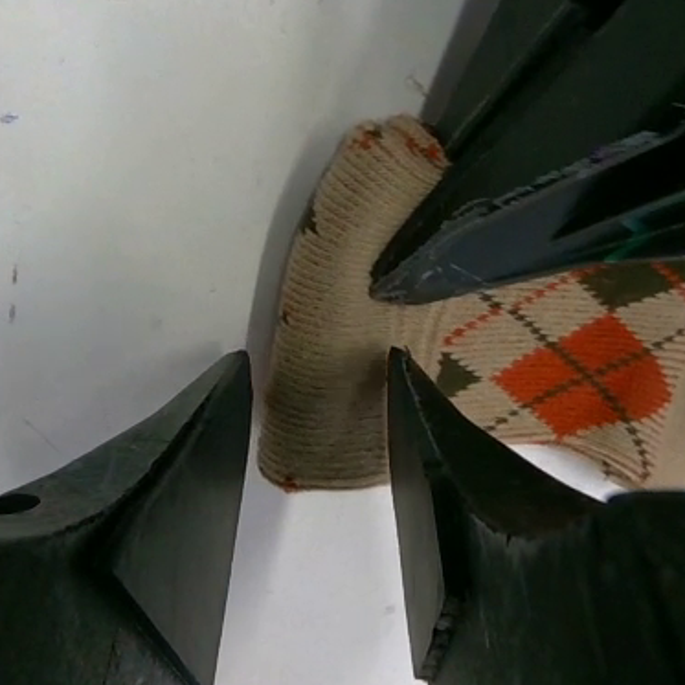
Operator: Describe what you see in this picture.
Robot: A tan piece of knitwear with an argyle pattern, which looks like a sock, lies on a white surface. Dark gripper jaws come up from the bottom edge on either side of its ribbed part. Another dark, pointed tool reaches in from the upper right and touches the fabric.
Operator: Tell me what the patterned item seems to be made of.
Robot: It seems to be made of knitted fabric.
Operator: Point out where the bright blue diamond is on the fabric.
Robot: The large diamond on the right side of the fabric is orange-red, not bright blue.
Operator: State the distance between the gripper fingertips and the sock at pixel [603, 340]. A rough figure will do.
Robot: Roughly 8 cm.
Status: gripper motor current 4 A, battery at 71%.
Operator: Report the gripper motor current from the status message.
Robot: The gripper motor current is 4 A.
